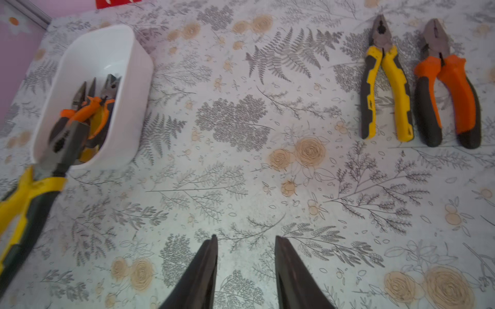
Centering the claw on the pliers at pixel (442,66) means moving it 244 millimetres to the right and 80 millimetres up.
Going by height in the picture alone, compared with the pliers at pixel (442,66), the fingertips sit lower.
